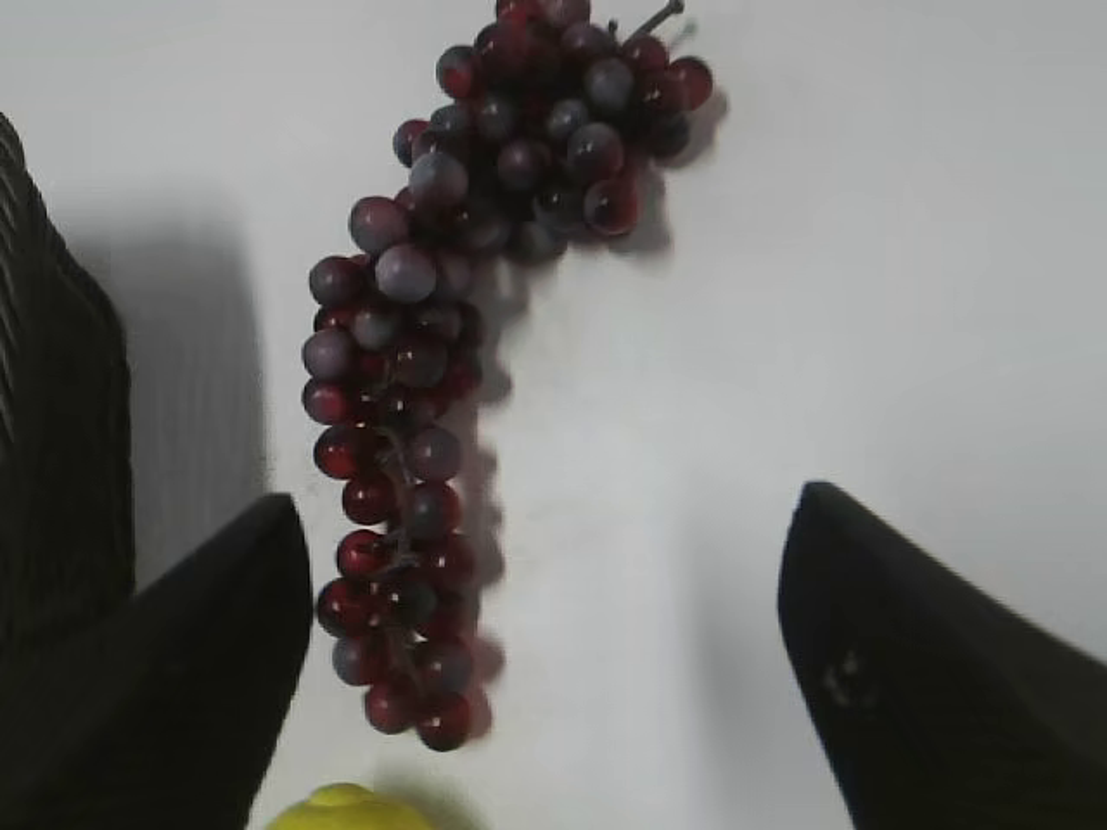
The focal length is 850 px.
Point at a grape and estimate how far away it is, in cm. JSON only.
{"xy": [405, 272], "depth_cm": 24.3}
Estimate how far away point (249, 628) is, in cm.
10.0
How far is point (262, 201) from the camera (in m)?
0.318
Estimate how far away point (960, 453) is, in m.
0.256
